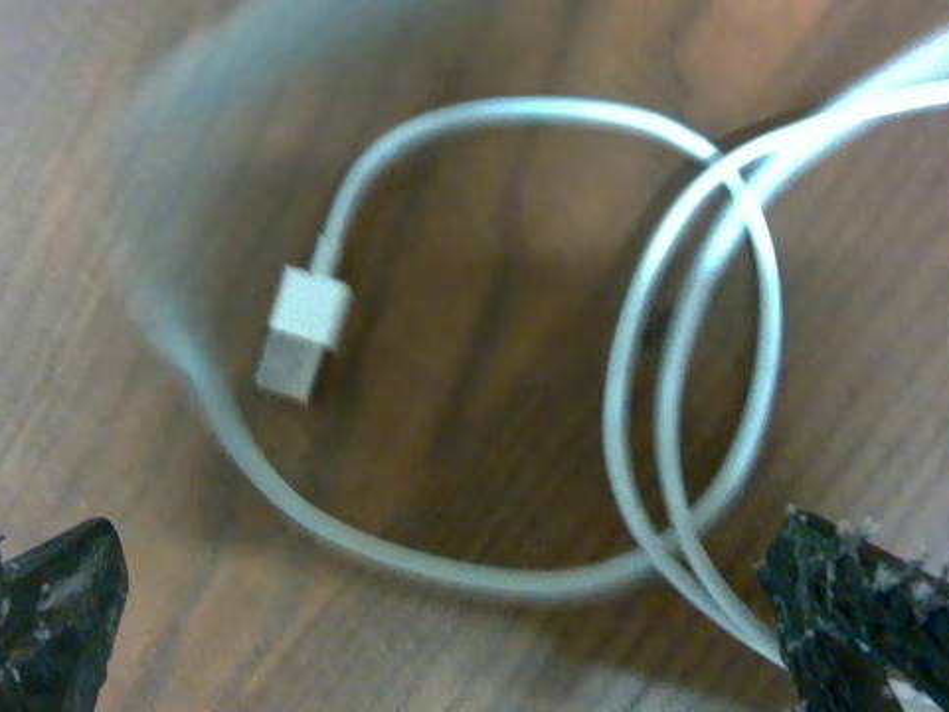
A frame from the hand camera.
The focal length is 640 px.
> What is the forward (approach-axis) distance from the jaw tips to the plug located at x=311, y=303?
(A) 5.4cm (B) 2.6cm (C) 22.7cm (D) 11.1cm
(A)
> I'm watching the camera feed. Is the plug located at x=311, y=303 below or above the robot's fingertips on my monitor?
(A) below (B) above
(B)
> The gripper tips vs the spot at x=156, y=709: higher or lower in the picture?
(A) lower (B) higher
(B)
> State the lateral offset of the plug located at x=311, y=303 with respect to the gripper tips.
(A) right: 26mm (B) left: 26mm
(B)
